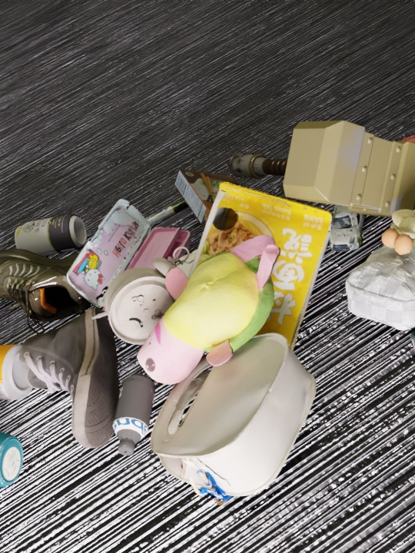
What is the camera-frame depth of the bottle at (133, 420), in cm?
90.8
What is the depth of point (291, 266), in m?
0.915
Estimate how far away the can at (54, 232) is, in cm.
125.2
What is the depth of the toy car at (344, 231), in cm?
105.4
